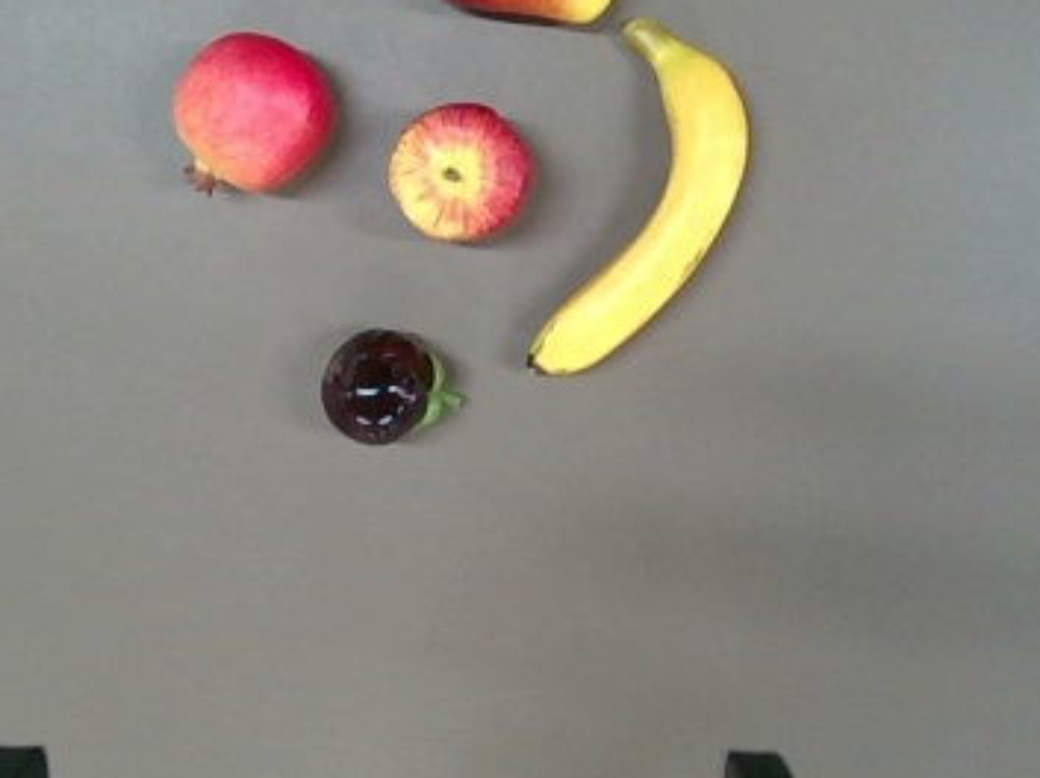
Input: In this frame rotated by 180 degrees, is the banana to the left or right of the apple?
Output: left
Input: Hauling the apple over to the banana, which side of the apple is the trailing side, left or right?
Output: left
